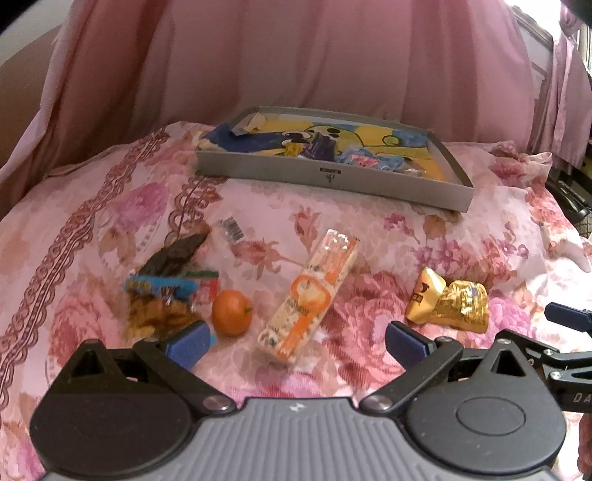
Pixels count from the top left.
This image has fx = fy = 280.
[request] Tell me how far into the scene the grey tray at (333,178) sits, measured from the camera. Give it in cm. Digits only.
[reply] 29.8
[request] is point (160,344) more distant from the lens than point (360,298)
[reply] no
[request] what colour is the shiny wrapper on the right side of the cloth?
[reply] it's gold.
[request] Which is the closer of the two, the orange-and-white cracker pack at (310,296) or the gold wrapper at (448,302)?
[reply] orange-and-white cracker pack
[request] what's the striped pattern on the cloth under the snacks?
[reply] it's not striped, it's floral.
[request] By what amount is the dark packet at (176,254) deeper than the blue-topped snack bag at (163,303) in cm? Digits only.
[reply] 4.0
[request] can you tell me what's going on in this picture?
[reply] a gripper is reaching over a pink floral cloth with several snack packets, a small round orange item and a shallow grey box with more packets in it.
